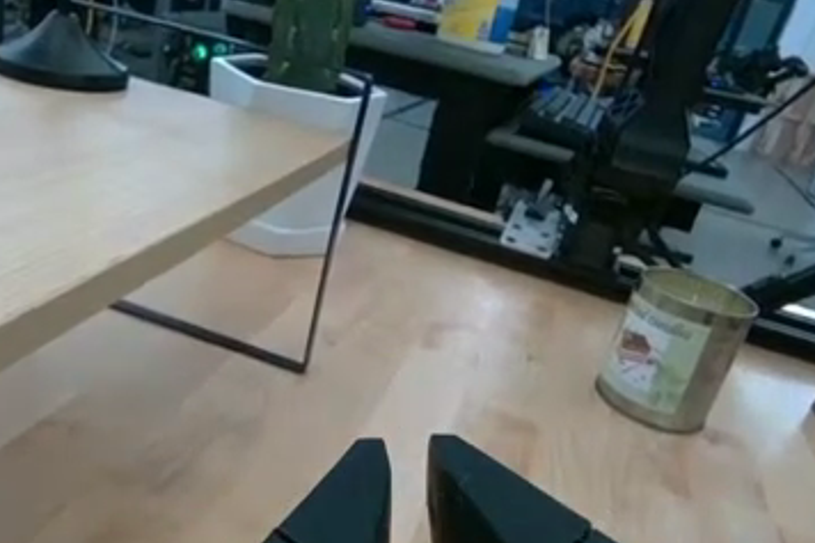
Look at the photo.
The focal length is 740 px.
How far away from the viewer does the white pot @ [289, 232] sit? A rough figure will do. Tell me briefly.
I'd say 62 cm.

Could you tell me how far apart the white pot @ [289, 232] and the printed label @ [660, 340] really are? A rough figure will do. Tell me briefly.
30 cm

Width across the printed label @ [660, 340], please. A rough figure will do. Tell me briefly.
5 cm wide.

